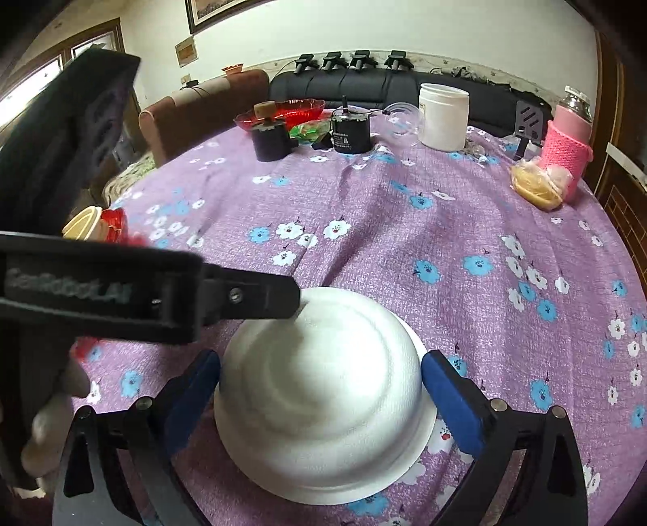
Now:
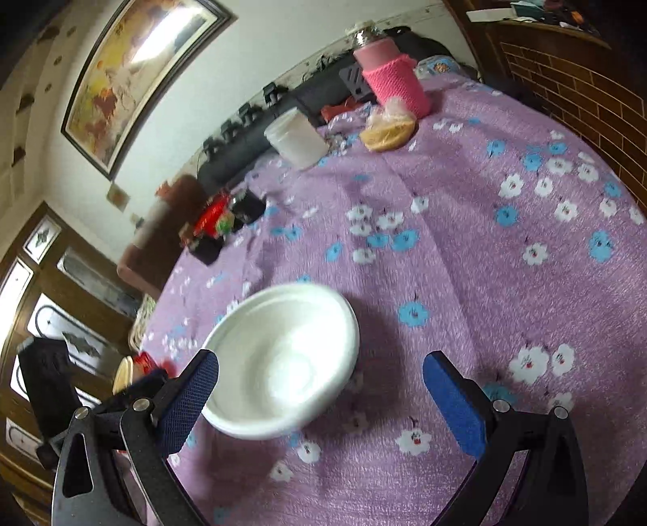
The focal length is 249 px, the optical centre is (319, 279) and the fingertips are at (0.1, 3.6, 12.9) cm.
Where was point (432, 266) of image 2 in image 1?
[563, 355]
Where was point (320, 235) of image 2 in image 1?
[458, 232]
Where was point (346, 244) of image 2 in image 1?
[499, 270]
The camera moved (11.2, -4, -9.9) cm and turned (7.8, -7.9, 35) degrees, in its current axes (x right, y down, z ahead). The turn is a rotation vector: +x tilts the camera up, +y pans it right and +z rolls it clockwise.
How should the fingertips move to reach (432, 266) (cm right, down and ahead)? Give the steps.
In image 1: (563, 355)
Lens distortion: too large to triangulate
Depth by eye ~ 18.2 cm
Right of the camera ~ 8.9 cm
Down from the camera ~ -1.0 cm
From the fingertips = (right, down, depth) - fingertips = (8.9, -1.0, 18.2) - (0.1, 3.6, 12.9) = (8.8, -4.6, 5.3) cm
Between the fingers? no
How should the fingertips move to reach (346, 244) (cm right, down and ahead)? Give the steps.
In image 1: (499, 270)
Lens distortion: too large to triangulate
Depth by eye ~ 25.2 cm
Right of the camera = (x - centre x) * depth / focal length = (346 - 319) * 25.2 / 249 = 2.7 cm
Down from the camera = (y - centre y) * depth / focal length = (244 - 279) * 25.2 / 249 = -3.5 cm
From the fingertips = (right, down, depth) - fingertips = (2.7, -3.5, 25.2) - (0.1, 3.6, 12.9) = (2.6, -7.1, 12.3) cm
Between the fingers? no
